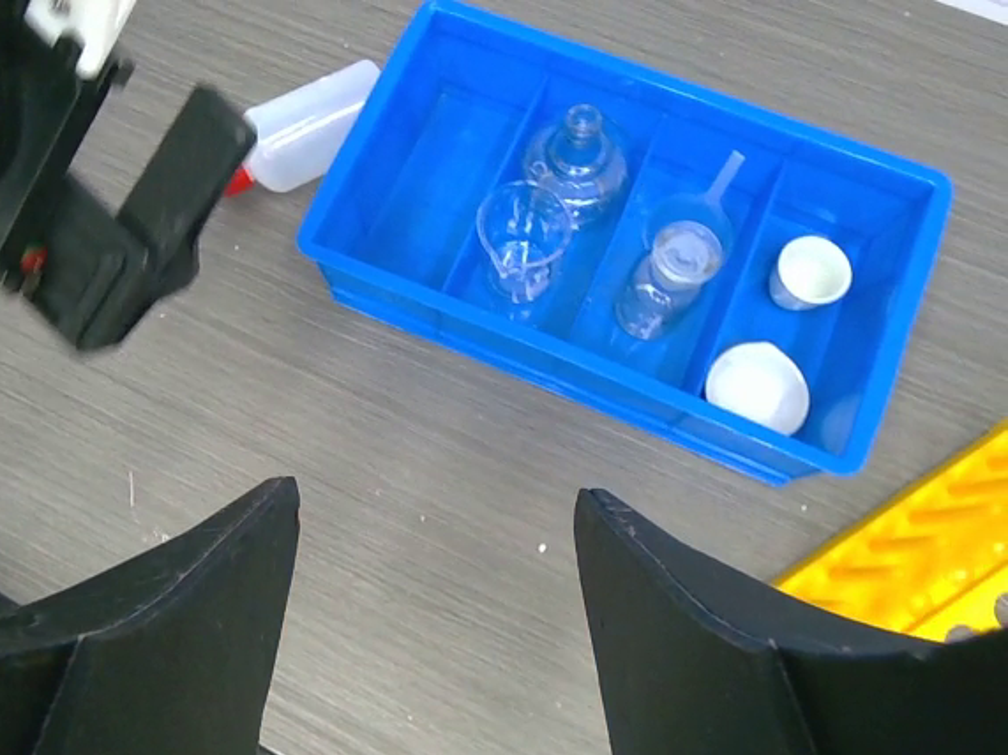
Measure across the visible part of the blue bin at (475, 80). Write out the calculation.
Actual span ≈ 34.7 cm
Opposite edges: (345, 145), (905, 345)
Span in the image = √((905 − 345)² + (345 − 145)²) = 595 px
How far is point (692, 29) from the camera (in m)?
0.528
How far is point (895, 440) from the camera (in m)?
0.455
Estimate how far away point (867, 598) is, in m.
0.417
